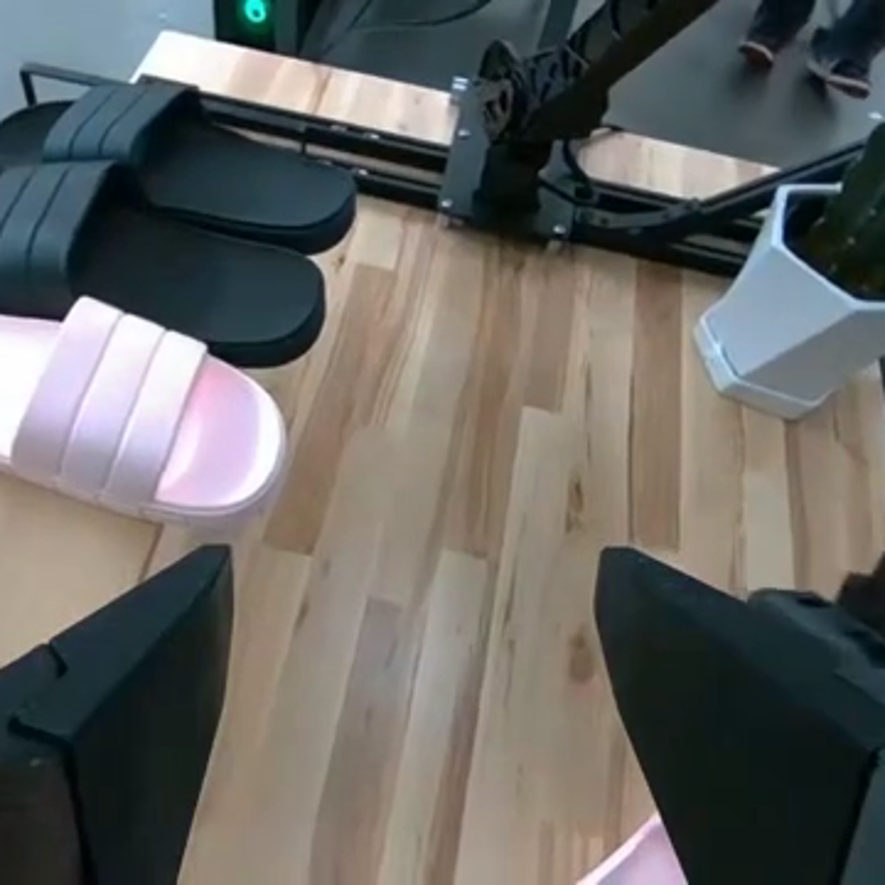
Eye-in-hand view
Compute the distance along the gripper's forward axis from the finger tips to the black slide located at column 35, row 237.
Approximately 0.37 meters.
